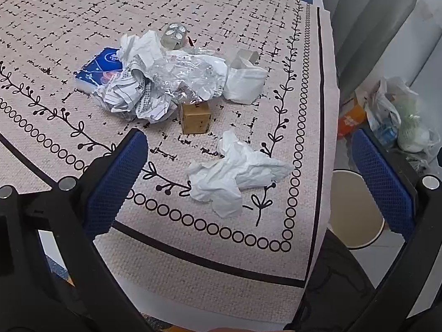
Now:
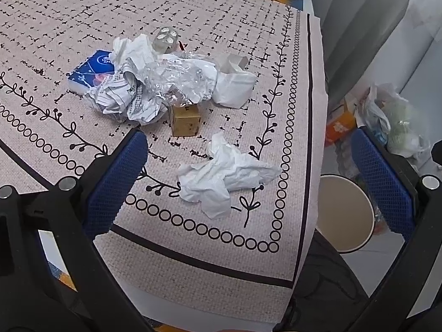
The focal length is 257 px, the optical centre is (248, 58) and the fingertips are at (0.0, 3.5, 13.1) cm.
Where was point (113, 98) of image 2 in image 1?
[121, 96]
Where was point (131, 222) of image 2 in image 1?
[140, 222]
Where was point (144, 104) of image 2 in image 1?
[153, 102]
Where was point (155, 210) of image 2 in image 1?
[165, 210]
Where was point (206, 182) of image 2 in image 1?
[217, 181]
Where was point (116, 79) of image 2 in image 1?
[124, 77]
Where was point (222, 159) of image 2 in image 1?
[233, 157]
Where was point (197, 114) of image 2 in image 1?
[207, 111]
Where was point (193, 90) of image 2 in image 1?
[203, 87]
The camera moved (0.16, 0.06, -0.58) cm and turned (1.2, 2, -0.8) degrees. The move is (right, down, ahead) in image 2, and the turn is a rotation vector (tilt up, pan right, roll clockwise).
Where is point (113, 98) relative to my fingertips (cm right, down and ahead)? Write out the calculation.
Match in image 1: (121, 96)
Lens distortion: too large to triangulate
Depth by eye ≈ 20.4 cm
Right of the camera ≈ -12.0 cm
Down from the camera ≈ 3.5 cm
Offset = (right, down, depth) − fingertips = (-12.0, 3.5, 20.4) − (0.0, 3.5, 13.1) = (-12.0, 0.0, 7.3) cm
Between the fingers? no
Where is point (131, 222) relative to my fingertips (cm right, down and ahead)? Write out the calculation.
Match in image 1: (140, 222)
Lens distortion: too large to triangulate
Depth by eye ≈ 16.1 cm
Right of the camera ≈ -9.5 cm
Down from the camera ≈ 13.3 cm
Offset = (right, down, depth) − fingertips = (-9.5, 13.3, 16.1) − (0.0, 3.5, 13.1) = (-9.5, 9.8, 3.0) cm
Between the fingers? no
